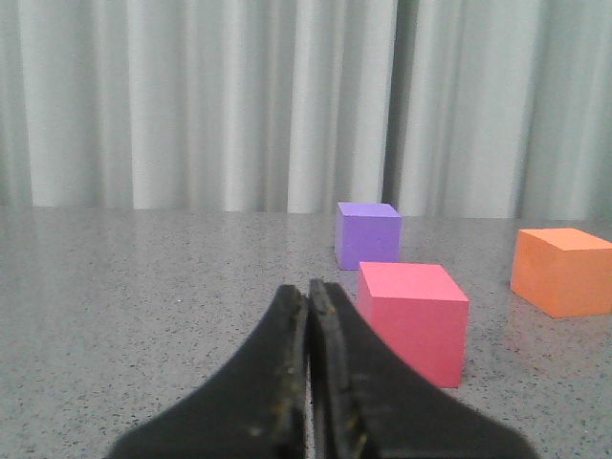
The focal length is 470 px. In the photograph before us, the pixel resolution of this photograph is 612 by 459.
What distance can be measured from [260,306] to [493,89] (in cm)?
51.7

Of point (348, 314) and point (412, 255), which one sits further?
point (412, 255)

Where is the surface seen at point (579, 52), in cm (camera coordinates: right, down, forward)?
(40.7, -23.3, 70.6)

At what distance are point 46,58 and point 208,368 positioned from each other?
53.6 centimetres

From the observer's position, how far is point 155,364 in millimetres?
308

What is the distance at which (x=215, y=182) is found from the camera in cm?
71.1

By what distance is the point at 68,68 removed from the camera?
657 millimetres

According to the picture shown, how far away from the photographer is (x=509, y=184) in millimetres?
728

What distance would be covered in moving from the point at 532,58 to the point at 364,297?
54.3cm

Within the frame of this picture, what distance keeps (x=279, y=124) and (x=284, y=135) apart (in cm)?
1.7

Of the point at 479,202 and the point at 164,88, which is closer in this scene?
the point at 164,88

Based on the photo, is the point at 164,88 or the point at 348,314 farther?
the point at 164,88

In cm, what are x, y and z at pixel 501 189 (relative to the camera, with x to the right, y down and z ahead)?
(30.3, -2.9, 73.4)

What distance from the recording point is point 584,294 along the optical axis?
1.316 feet

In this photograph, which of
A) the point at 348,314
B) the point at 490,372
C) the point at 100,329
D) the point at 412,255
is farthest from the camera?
the point at 412,255

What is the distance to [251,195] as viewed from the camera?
715 mm

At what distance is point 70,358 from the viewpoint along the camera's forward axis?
0.313m

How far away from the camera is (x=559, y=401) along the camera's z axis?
0.289 metres

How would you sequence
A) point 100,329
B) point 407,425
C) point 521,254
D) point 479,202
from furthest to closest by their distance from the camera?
point 479,202
point 521,254
point 100,329
point 407,425

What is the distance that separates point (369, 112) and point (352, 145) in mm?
56

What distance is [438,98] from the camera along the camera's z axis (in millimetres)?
708

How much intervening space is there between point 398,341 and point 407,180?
462 millimetres

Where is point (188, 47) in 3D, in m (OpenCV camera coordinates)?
(-0.169, -0.230, 0.675)
